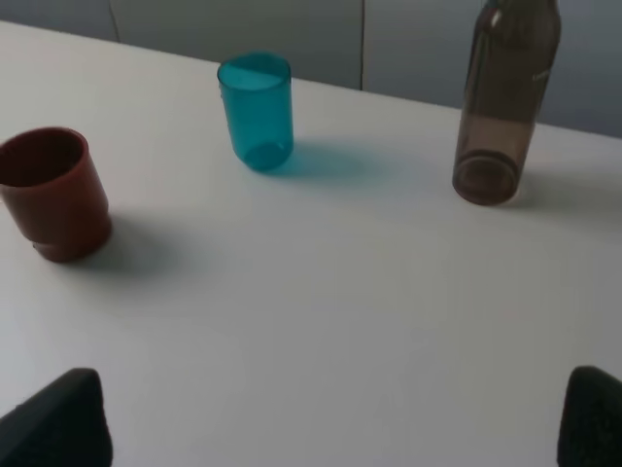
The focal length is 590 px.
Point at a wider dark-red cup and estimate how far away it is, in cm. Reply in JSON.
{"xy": [51, 193], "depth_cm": 40.3}
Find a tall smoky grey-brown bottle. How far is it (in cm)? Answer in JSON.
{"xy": [502, 106], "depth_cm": 42.2}
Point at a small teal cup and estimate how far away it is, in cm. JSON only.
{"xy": [258, 111], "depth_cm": 47.9}
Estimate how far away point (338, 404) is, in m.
0.352
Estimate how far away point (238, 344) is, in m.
0.386
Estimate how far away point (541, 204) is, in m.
0.474
